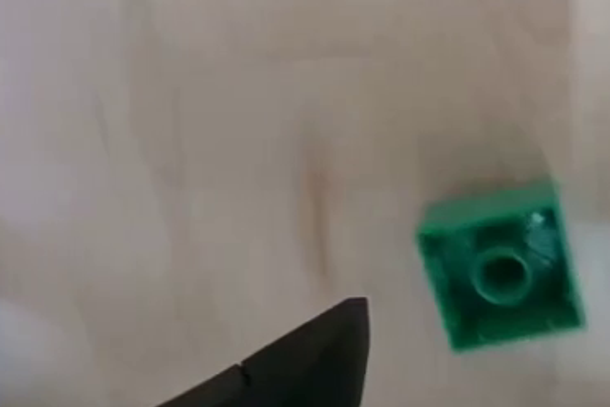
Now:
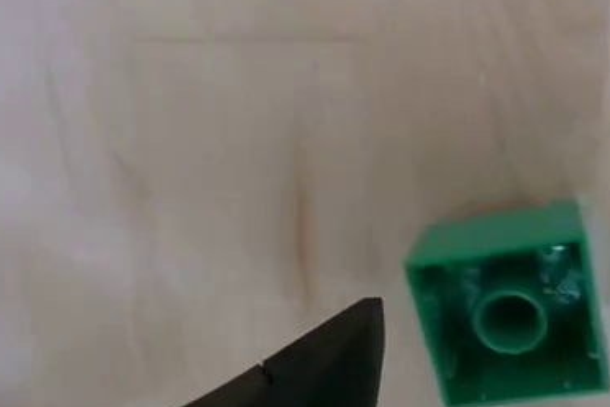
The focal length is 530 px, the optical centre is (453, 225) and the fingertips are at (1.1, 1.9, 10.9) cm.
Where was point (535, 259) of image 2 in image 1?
[519, 226]
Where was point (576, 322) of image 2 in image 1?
[555, 274]
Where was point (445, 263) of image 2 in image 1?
[445, 232]
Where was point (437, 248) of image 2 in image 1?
[437, 221]
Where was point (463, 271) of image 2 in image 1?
[461, 238]
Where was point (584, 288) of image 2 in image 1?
[561, 245]
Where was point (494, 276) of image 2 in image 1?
[487, 241]
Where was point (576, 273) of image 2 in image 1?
[553, 234]
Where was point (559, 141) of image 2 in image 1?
[535, 127]
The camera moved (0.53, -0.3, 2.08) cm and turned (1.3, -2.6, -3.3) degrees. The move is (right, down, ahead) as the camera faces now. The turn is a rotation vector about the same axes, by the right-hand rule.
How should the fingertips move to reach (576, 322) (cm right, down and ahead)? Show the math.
In image 1: (555, 274)
Lens distortion: small
Corrected for the turn = (555, 274) rotated by (-1.3, 2.6, 3.3) degrees = (577, 293)
Parallax in y = 293 - 322 = -29 px
Pixels from centre = 293 - 225 = 68 px
Depth = (focal length · move down - pixels from centre · move ahead) / parallax = (530 · (-0.3) - 68 · 2.08) / (-29) = (-159 - 141.44) / (-29) = -300.44 / (-29) = 10.4 cm
Right of the camera = (x - centre x) · depth / focal length = (576 - 453) · 10.4 / 530 = 2.4 cm
Down from the camera = (y - centre y) · depth / focal length = (322 - 225) · 10.4 / 530 = 1.9 cm
Offset = (right, down, depth) - fingertips = (2.4, 1.9, 10.4) - (1.1, 1.9, 10.9) = (1.3, 0.0, -0.5) cm
Between the fingers? yes
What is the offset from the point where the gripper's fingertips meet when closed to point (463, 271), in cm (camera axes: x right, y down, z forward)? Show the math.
In image 1: (461, 238)
Lens distortion: small
Corrected for the turn = (461, 238) rotated by (-1.3, 2.6, 3.3) degrees = (484, 251)
Parallax in x = 484 - 463 = 21 px
Pixels from centre = 484 - 453 = 31 px
Depth = (focal length · move right - pixels from centre · move ahead) / parallax = (530 · 0.53 - 31 · 2.08) / 21 = (280.9 - 64.48) / 21 = 216.42 / 21 = 10.3 cm
Right of the camera = (x - centre x) · depth / focal length = (463 - 453) · 10.3 / 530 = 0.2 cm
Down from the camera = (y - centre y) · depth / focal length = (271 - 225) · 10.3 / 530 = 0.9 cm
Offset = (right, down, depth) - fingertips = (0.2, 0.9, 10.3) - (1.1, 1.9, 10.9) = (-0.9, -1.0, -0.6) cm
Between the fingers? maybe
